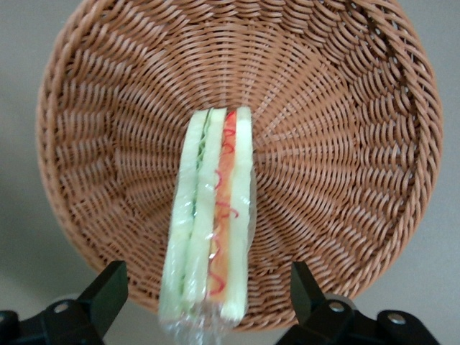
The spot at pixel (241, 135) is 5.1 centimeters above the work surface.
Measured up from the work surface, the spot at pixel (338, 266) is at 4.3 centimeters.
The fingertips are 10.9 centimeters off the work surface.
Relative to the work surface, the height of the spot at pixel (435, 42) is 0.0 centimeters.
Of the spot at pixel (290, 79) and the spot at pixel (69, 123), the spot at pixel (69, 123) is higher.
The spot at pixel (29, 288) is 0.0 centimeters above the work surface.
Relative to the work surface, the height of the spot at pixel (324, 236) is 1.5 centimeters.
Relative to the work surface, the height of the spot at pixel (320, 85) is 1.7 centimeters.
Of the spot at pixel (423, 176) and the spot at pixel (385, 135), the spot at pixel (385, 135) is lower.
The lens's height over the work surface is 25.2 centimeters.
